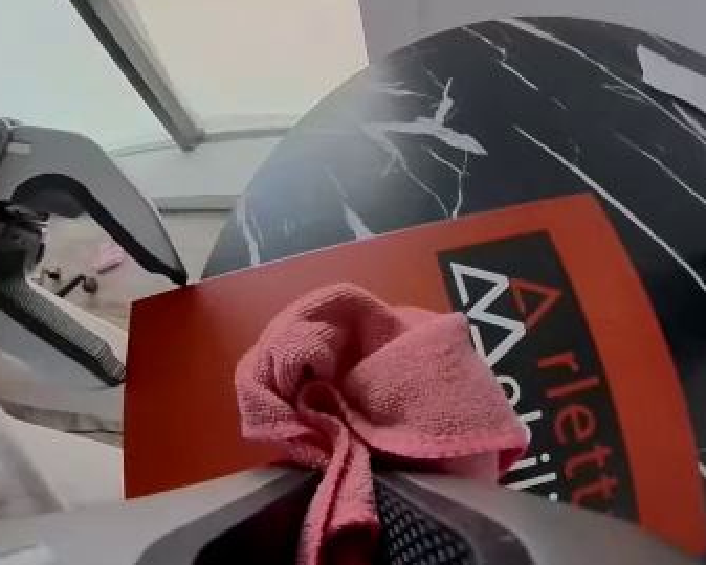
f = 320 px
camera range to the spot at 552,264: 4.9 inches
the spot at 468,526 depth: 2.2 inches
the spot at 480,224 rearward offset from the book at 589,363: 1.3 inches
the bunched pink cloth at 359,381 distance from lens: 4.1 inches
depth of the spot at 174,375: 5.1 inches
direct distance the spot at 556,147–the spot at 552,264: 5.0 inches
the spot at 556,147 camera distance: 7.7 inches
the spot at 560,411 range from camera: 3.9 inches
